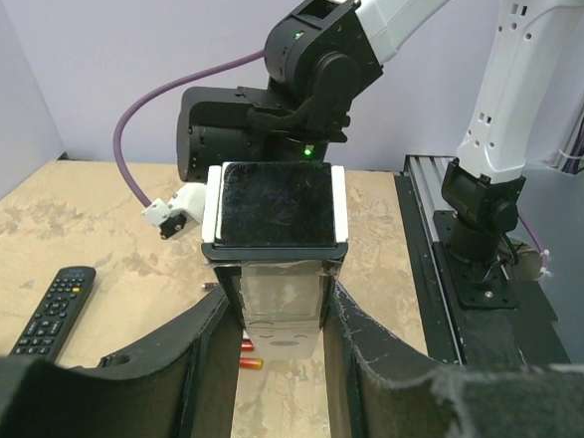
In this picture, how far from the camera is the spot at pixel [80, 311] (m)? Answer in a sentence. The spot at pixel [80, 311] has a depth from the camera of 0.486 m.
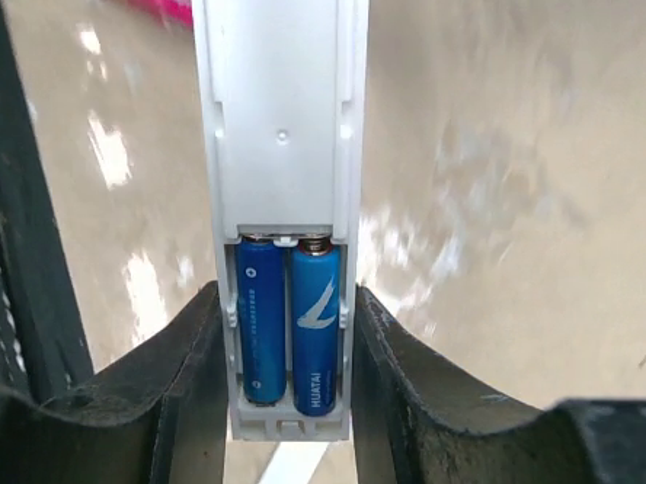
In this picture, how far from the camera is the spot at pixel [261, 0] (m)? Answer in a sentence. The spot at pixel [261, 0] has a depth from the camera of 0.090 m.
